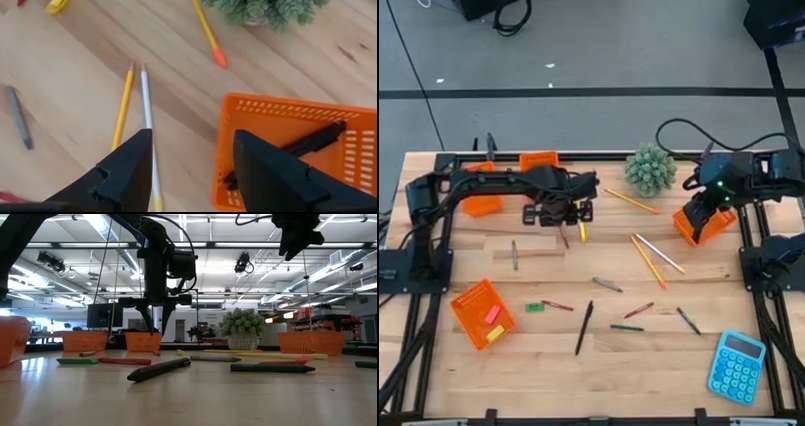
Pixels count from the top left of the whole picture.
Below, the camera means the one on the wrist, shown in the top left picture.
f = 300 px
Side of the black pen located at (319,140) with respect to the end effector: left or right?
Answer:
right
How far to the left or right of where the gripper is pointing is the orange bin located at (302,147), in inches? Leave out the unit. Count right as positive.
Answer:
5.4
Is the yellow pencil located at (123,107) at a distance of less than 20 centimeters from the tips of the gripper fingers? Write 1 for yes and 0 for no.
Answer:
0
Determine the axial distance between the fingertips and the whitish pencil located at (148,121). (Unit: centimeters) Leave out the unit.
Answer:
22.1
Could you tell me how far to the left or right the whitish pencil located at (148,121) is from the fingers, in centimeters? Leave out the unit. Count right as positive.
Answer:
-3.5
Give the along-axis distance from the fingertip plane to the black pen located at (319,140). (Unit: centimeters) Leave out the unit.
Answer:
18.5
